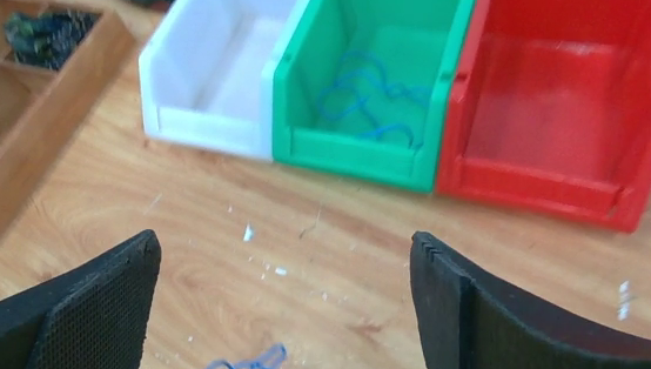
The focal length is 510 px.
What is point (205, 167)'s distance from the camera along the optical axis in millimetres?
427

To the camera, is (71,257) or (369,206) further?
(71,257)

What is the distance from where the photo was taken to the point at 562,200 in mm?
315

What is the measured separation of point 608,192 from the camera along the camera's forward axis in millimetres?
302

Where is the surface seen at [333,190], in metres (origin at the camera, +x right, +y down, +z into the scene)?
(0.006, 0.005, 0.391)

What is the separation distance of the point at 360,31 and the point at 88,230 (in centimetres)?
29.5

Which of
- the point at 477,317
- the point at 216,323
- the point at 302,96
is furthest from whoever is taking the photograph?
the point at 302,96

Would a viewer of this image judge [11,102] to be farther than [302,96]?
Yes

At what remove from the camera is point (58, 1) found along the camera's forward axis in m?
0.511

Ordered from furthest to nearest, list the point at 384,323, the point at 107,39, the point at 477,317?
the point at 107,39, the point at 384,323, the point at 477,317

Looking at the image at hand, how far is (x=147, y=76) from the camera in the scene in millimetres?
395

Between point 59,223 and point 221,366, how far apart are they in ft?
0.668

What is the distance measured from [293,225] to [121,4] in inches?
14.38

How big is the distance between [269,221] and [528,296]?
302 millimetres

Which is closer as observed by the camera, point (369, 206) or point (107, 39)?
point (369, 206)

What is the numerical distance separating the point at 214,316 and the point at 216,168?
126mm

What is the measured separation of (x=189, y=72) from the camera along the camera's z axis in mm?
439

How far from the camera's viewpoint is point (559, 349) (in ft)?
0.218

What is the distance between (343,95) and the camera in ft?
1.411

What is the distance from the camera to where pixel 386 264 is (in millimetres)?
353

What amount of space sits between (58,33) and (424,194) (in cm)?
36.8

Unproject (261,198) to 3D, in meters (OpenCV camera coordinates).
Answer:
(-0.051, 0.011, 0.401)

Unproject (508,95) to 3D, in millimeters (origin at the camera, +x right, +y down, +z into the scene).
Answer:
(143, -69, 399)
